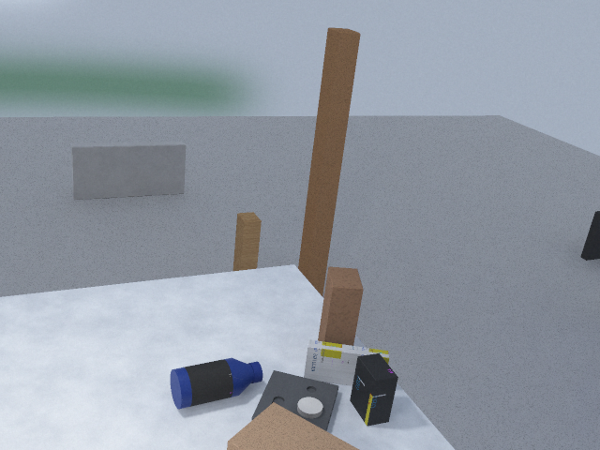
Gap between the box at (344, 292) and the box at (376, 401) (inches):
3.0
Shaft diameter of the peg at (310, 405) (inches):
1.4
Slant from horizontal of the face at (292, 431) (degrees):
0
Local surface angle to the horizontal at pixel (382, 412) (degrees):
90
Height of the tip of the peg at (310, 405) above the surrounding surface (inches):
0.3
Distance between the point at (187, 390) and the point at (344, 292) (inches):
10.7
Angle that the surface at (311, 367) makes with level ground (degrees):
90
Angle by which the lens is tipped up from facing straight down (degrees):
66
